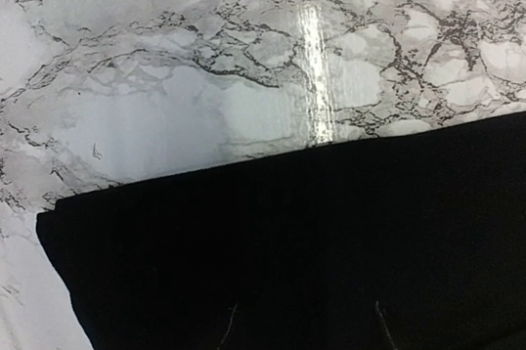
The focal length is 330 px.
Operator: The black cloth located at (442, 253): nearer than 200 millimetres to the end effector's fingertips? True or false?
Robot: true
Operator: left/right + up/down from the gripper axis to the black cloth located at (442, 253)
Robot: 68 millimetres to the right, 21 millimetres down
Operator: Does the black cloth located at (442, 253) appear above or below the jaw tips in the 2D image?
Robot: above
